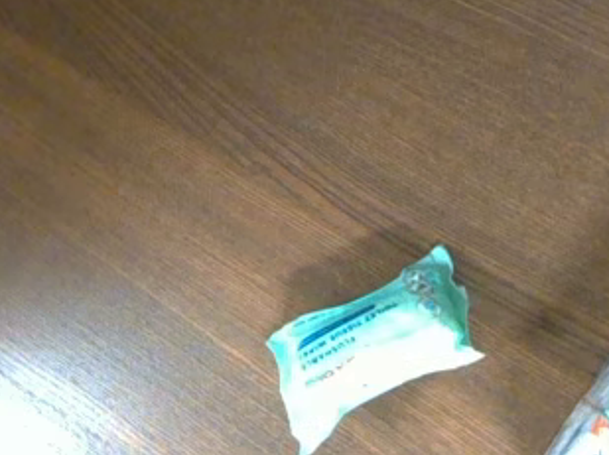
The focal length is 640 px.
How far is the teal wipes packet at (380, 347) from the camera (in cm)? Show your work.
Physical span ≈ 11.3 cm
Edge pixels: (283, 397), (467, 303)
Span in the image = sqrt((467 - 283)^2 + (397 - 303)^2) = 207 px
Depth = focal length * physical span / span in the image = 640 * 11.3 / 207 = 34.9 cm
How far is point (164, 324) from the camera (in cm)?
40.7
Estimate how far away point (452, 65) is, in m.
0.422
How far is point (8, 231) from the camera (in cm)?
44.6
